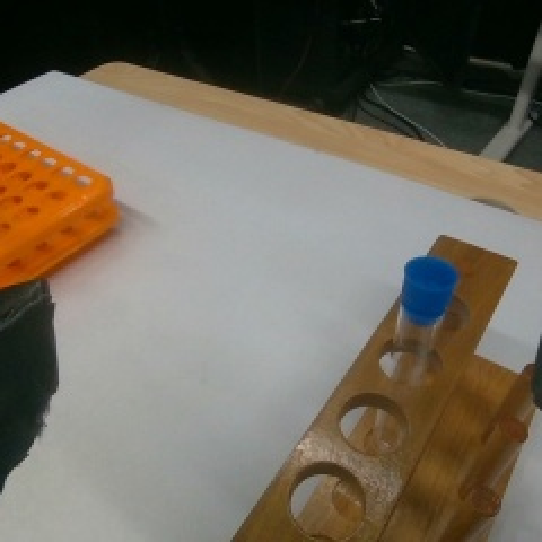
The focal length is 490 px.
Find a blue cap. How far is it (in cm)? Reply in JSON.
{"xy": [432, 276], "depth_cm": 15.5}
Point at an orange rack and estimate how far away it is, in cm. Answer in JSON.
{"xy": [30, 197], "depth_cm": 34.4}
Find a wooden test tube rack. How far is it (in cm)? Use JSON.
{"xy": [389, 504], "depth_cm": 14.5}
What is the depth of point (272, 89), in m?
1.627
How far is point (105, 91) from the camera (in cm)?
57.6
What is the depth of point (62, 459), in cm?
25.3
